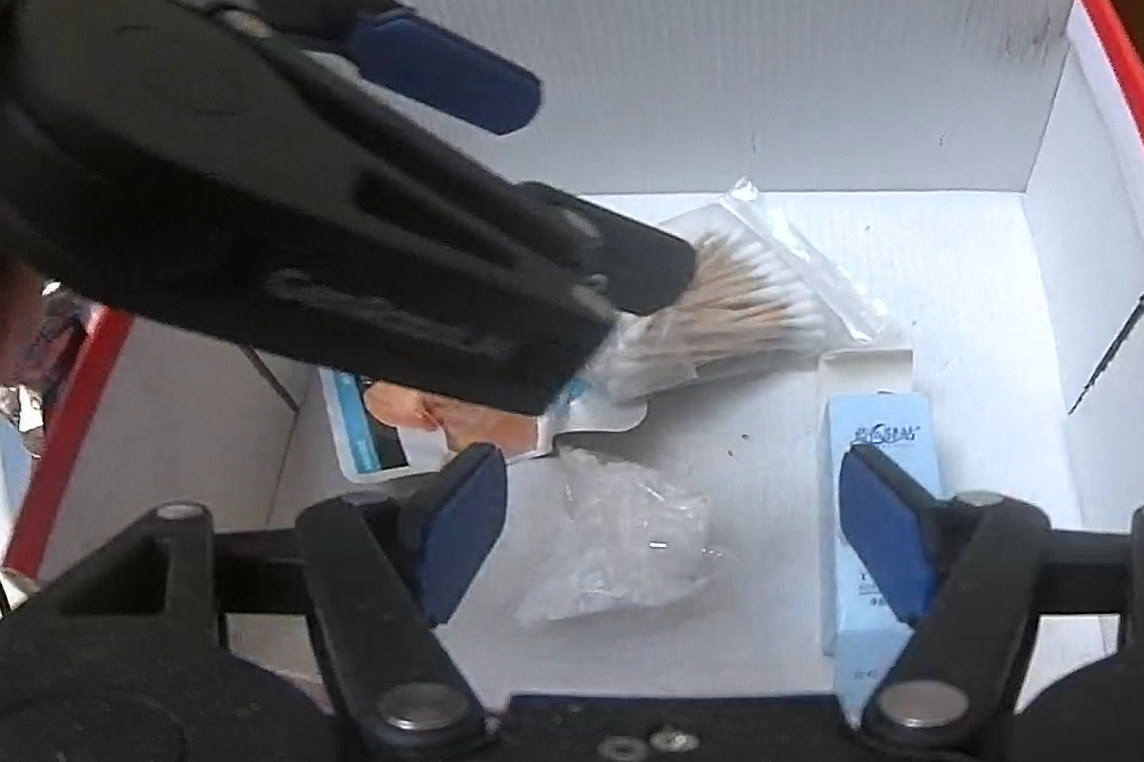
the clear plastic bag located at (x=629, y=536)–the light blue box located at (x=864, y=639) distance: 0.072 m
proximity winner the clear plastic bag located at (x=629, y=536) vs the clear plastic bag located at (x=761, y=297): the clear plastic bag located at (x=629, y=536)
